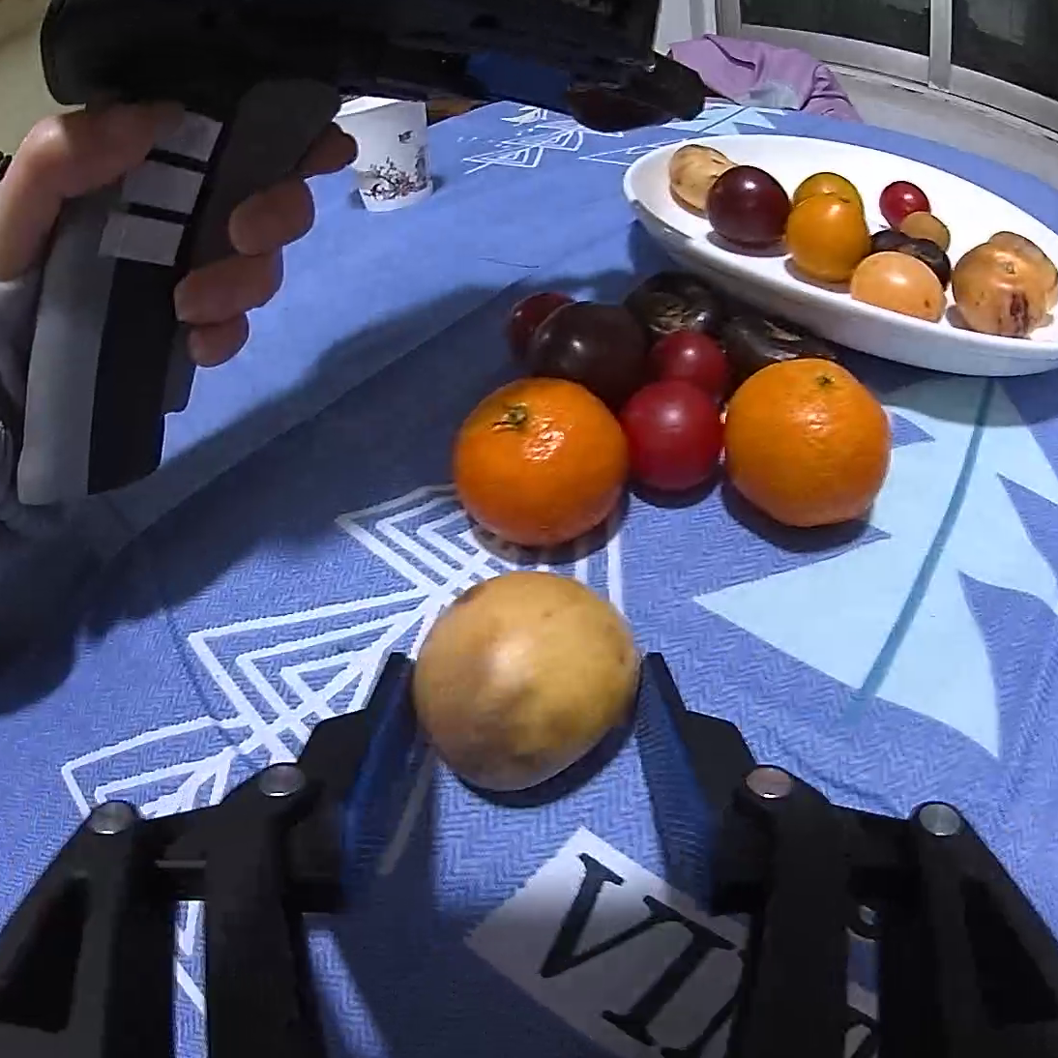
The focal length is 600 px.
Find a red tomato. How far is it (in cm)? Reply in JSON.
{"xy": [672, 424], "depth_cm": 15.6}
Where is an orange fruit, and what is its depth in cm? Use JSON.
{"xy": [538, 458], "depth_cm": 13.9}
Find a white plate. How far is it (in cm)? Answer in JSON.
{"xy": [973, 214], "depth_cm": 24.9}
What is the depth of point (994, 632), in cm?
12.0
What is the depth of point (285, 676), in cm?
14.6
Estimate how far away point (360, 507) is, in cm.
18.5
